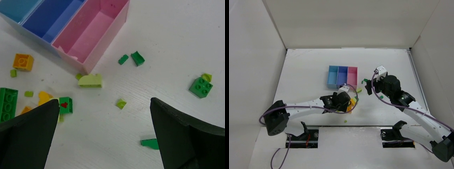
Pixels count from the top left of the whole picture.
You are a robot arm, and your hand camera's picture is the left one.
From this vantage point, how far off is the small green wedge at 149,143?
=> approx. 307 mm
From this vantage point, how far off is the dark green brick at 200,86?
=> approx. 326 mm
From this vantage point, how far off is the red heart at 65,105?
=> approx. 304 mm
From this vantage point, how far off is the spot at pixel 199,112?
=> approx. 336 mm
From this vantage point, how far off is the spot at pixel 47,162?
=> approx. 309 mm
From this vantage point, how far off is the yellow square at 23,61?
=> approx. 343 mm
